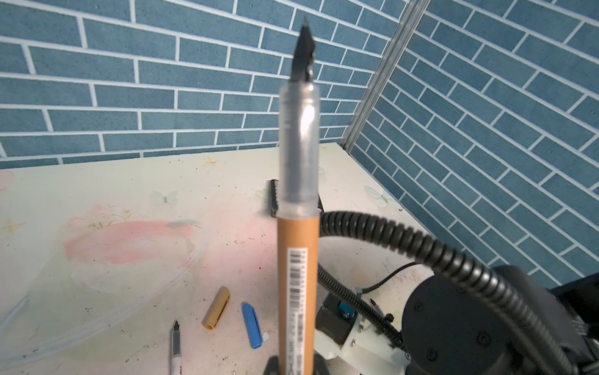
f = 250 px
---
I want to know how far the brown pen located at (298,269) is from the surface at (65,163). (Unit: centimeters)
56.3
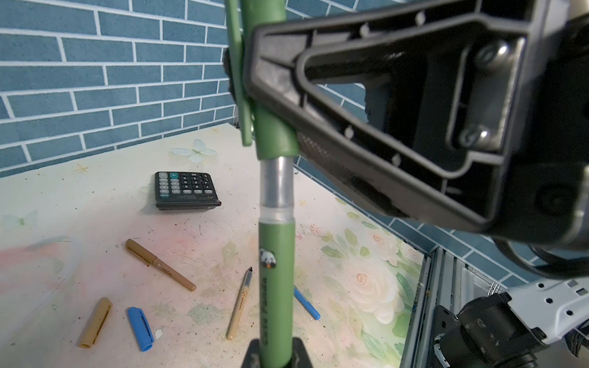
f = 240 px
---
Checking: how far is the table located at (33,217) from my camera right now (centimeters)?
35.7
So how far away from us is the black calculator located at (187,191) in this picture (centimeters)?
48.6
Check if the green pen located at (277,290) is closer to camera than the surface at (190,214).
yes
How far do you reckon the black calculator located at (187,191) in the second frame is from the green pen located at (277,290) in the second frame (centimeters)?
47.1
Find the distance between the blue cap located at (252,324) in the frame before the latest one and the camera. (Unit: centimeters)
33.6
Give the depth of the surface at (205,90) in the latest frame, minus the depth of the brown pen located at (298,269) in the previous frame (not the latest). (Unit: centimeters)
63.7
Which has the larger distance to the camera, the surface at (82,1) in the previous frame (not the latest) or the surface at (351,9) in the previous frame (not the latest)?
surface at (351,9) in the previous frame (not the latest)
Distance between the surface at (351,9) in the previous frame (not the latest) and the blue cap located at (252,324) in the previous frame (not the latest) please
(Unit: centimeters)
63.5
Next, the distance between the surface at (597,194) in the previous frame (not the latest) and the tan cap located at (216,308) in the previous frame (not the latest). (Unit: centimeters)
73.3
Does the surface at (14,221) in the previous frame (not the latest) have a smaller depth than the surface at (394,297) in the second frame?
yes
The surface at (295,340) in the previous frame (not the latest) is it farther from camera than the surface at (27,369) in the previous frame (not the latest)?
no
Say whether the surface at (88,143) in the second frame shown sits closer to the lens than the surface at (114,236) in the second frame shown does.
no
